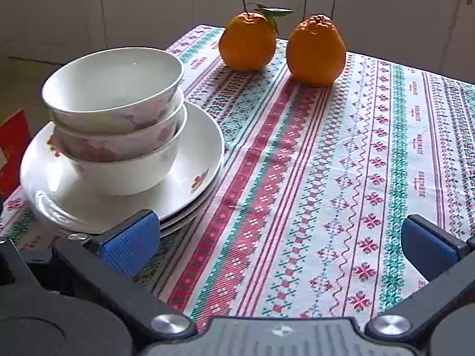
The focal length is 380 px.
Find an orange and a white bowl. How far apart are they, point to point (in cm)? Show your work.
Orange: pixel (315, 50), depth ≈ 46.7 cm
White bowl: pixel (136, 175), depth ≈ 25.9 cm
Difference across the image ≈ 19.9 cm
Depth difference = 46.7 − 25.9 = 20.8 cm
Distance = √(difference across the image² + depth difference²) = √(19.9² + 20.8²) = 28.8 cm
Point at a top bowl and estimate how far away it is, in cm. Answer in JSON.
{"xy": [113, 91], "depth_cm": 29.0}
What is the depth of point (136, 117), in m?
0.234
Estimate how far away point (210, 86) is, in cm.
47.8
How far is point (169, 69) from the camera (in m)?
0.286
